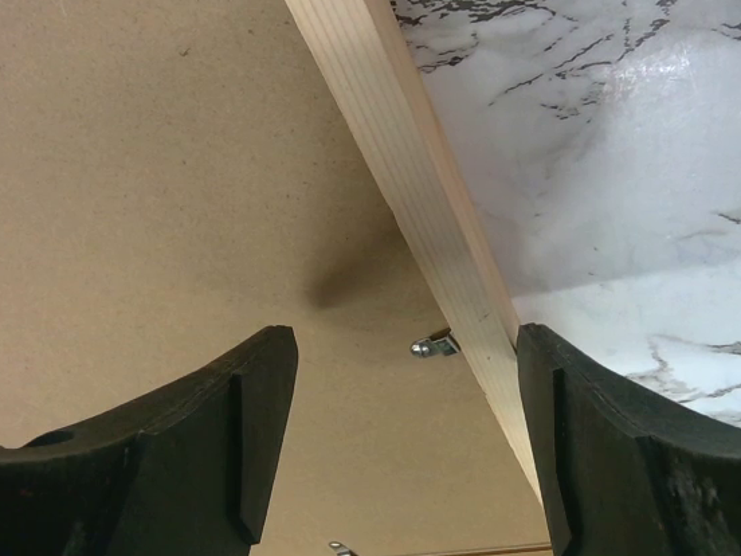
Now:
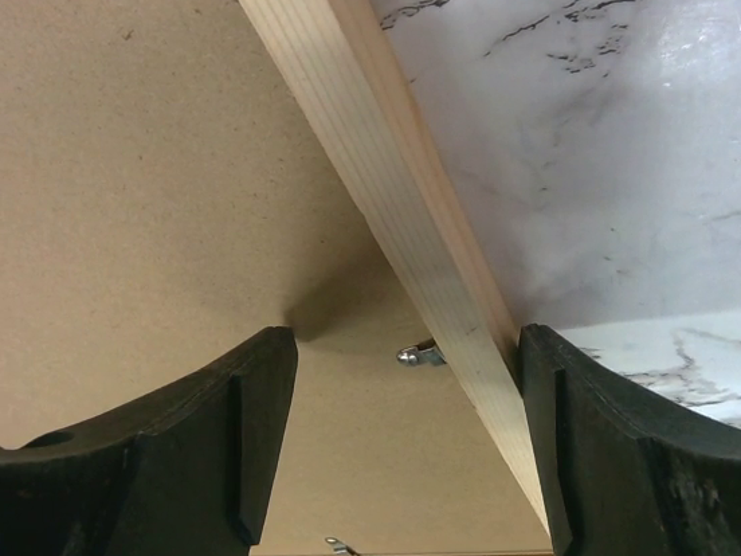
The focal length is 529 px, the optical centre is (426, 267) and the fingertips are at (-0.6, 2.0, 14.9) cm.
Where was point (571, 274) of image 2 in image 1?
[560, 288]
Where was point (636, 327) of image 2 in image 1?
[617, 333]
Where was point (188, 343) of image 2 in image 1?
[211, 341]
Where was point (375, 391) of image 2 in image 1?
[387, 384]
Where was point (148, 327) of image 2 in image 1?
[173, 326]
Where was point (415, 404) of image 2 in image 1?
[425, 396]
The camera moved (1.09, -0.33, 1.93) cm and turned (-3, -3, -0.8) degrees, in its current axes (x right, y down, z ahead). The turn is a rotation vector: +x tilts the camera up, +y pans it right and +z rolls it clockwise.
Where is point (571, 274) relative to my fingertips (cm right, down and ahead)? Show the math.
Same point in image 1: (560, 288)
Lens distortion: small
Without the rotation = (560, 288) rotated by (3, 3, 0.8) degrees = (590, 262)
Disparity in x = 590 − 571 = 19 px
Pixels from centre = 590 − 426 = 164 px
Depth = (focal length × move right − pixels from centre × move ahead) ÷ disparity = (529 × 1.09 − 164 × 1.93) ÷ 19 = (576.61 − 316.52) ÷ 19 = 260.09 ÷ 19 = 13.7 cm
Right of the camera = (x − centre x) × depth ÷ focal length = (571 − 426) × 13.7 ÷ 529 = 3.8 cm
Down from the camera = (y − centre y) × depth ÷ focal length = (274 − 267) × 13.7 ÷ 529 = 0.2 cm
Offset = (right, down, depth) − fingertips = (3.8, 0.2, 13.7) − (-0.6, 2.0, 14.9) = (4.4, -1.8, -1.2) cm
Would the fingertips close on that exact spot? no
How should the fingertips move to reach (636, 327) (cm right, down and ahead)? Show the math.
Same point in image 1: (617, 333)
Lens distortion: small
Without the rotation = (617, 333) rotated by (3, 3, 0.8) degrees = (647, 309)
Disparity in y = 309 − 327 = -18 px
Pixels from centre = 309 − 267 = 42 px
Depth = (focal length × move down − pixels from centre × move ahead) ÷ disparity = (529 × (-0.33) − 42 × 1.93) ÷ (-18) = (-174.57 − 81.06) ÷ (-18) = -255.63 ÷ (-18) = 14.2 cm
Right of the camera = (x − centre x) × depth ÷ focal length = (636 − 426) × 14.2 ÷ 529 = 5.6 cm
Down from the camera = (y − centre y) × depth ÷ focal length = (327 − 267) × 14.2 ÷ 529 = 1.6 cm
Offset = (right, down, depth) − fingertips = (5.6, 1.6, 14.2) − (-0.6, 2.0, 14.9) = (6.2, -0.4, -0.7) cm
Would the fingertips close on that exact spot? no
